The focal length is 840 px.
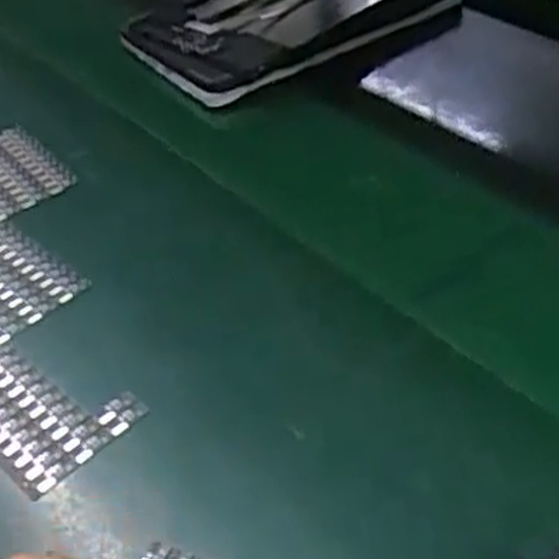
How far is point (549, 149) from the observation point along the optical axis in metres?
0.767

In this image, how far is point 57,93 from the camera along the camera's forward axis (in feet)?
2.515

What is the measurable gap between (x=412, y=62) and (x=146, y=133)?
229 millimetres

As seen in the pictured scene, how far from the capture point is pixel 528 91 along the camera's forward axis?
0.729 m

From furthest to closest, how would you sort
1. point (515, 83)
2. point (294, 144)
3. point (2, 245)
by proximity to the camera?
point (515, 83)
point (294, 144)
point (2, 245)

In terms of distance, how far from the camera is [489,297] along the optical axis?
449 mm

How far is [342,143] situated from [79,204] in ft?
0.698

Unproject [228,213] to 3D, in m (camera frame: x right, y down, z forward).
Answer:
(-0.034, -0.045, 0.574)

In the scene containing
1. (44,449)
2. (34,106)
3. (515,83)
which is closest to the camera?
(44,449)

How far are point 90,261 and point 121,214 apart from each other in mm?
47

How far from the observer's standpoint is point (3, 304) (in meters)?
0.478

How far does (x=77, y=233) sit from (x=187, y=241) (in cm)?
7.1

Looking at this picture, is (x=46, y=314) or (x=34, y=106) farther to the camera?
(x=34, y=106)

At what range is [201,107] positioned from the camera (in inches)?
25.63

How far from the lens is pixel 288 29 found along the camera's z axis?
0.752 meters

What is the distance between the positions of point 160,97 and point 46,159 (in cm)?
13.7

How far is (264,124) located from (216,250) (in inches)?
5.36

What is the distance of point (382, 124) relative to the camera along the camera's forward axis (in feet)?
2.193

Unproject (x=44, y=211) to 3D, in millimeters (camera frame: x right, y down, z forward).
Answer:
(-152, -44, 559)

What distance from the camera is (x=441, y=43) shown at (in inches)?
28.25

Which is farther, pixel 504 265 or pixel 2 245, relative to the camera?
pixel 2 245

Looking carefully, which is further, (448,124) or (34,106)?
(34,106)

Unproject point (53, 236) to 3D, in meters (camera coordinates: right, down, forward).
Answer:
(-0.146, -0.028, 0.557)
